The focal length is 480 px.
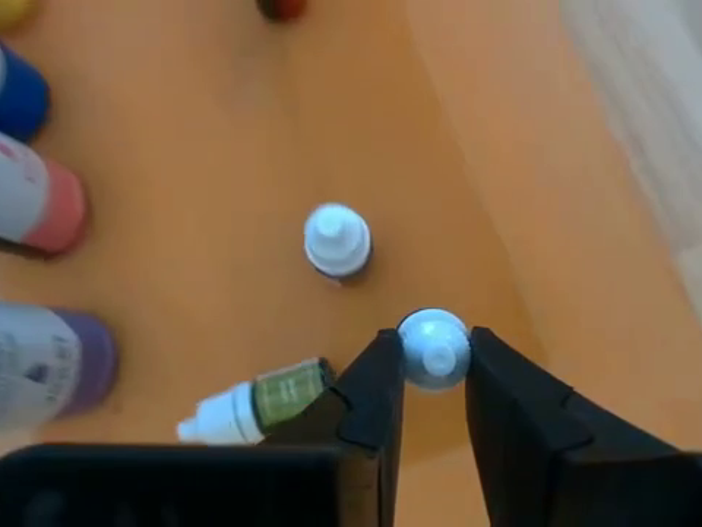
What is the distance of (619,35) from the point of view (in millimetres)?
168

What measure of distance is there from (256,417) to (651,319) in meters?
0.129

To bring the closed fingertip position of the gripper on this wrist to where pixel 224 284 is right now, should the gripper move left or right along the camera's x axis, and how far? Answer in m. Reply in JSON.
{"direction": "left", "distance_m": 0.058}

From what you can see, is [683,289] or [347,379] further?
[683,289]

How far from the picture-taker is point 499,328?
152 millimetres

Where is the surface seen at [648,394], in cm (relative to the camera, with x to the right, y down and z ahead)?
(9.6, 4.2, 14.7)

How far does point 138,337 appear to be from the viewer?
158 mm

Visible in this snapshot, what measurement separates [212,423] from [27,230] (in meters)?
0.080

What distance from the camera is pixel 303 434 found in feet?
0.199

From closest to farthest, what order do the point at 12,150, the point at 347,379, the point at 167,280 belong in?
the point at 347,379
the point at 12,150
the point at 167,280

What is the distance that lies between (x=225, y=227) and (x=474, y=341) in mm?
99

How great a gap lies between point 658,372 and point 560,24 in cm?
12.7

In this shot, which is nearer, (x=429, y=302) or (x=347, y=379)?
(x=347, y=379)

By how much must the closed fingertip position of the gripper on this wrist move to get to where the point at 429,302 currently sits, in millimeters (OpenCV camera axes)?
(10, -8, 46)

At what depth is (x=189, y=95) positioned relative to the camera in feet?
0.561

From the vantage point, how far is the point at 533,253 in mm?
156

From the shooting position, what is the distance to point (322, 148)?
165mm

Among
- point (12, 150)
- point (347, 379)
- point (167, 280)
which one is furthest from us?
point (167, 280)

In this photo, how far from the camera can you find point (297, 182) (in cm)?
16.4

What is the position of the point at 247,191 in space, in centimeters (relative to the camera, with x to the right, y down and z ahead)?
(-3.5, -2.5, 16.4)

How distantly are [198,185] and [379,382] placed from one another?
0.378 ft

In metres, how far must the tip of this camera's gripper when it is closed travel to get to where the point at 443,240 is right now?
0.059

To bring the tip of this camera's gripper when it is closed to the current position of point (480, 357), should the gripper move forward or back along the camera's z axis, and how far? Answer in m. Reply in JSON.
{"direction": "back", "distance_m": 0.023}

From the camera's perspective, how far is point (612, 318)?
151mm

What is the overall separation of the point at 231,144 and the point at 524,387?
132mm

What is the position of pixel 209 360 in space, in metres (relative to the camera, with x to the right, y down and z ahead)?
(-0.046, 0.032, 0.155)

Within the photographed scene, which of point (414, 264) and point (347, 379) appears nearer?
point (347, 379)
